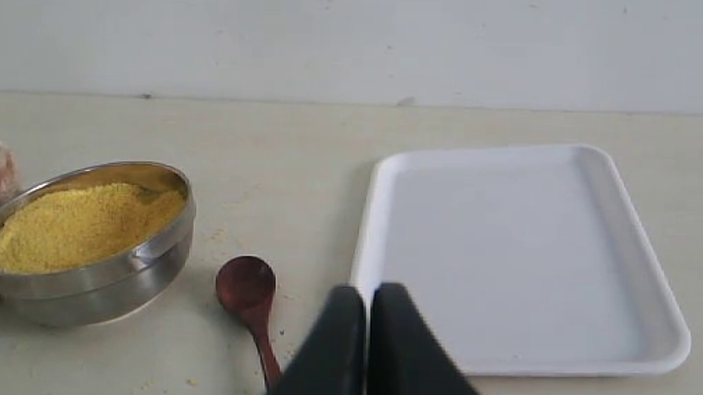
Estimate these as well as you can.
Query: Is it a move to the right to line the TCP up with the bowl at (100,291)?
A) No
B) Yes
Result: A)
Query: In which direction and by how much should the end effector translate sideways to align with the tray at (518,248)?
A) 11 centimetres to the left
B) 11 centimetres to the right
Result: B)
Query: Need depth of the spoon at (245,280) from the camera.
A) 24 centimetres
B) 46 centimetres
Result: B)
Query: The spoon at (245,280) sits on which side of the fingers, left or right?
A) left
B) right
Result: A)
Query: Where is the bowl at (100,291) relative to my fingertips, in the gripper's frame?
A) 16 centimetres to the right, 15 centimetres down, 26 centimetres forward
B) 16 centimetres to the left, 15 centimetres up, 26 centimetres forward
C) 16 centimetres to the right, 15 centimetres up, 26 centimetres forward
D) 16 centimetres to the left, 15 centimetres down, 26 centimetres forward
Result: D)
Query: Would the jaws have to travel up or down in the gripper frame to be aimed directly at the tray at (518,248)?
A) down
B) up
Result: A)
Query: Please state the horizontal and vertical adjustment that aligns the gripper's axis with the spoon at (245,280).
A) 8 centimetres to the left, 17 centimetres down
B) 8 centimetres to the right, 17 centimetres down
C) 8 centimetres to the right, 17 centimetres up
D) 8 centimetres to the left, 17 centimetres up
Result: A)
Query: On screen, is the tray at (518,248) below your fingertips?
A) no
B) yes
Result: A)
